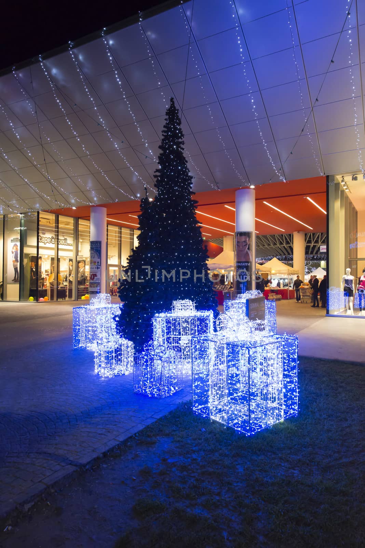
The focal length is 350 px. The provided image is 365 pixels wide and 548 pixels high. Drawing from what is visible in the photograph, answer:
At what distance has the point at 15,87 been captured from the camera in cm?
1524

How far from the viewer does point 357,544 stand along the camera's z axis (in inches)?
85.3

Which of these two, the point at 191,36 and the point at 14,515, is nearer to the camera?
the point at 14,515

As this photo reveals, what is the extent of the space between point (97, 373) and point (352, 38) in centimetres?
1141

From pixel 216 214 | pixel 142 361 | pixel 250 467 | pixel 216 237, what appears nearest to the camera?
pixel 250 467

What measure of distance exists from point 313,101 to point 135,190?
30.6 feet

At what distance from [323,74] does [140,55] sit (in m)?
6.36

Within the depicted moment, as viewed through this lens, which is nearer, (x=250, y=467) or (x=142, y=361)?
(x=250, y=467)

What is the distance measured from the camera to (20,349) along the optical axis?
7.95 m

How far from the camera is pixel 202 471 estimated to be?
2.99 metres

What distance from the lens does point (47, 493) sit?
2.69 meters

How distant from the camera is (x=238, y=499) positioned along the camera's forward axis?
2604 mm

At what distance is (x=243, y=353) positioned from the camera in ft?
14.2

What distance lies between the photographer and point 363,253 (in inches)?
711

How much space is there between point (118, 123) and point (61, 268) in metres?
12.6

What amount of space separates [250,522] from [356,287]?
16613 millimetres

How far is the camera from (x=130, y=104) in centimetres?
1395

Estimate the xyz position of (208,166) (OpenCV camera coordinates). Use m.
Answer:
(1.14, -4.66, 15.05)

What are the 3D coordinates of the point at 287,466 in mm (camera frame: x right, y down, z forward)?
(928, 1700, 3064)

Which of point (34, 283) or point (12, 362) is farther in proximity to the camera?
point (34, 283)

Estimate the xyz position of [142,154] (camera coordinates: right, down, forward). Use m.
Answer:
(-1.83, -5.42, 15.76)

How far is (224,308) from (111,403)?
6235 mm

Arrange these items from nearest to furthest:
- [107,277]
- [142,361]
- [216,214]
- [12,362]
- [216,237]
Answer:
1. [142,361]
2. [12,362]
3. [216,214]
4. [107,277]
5. [216,237]
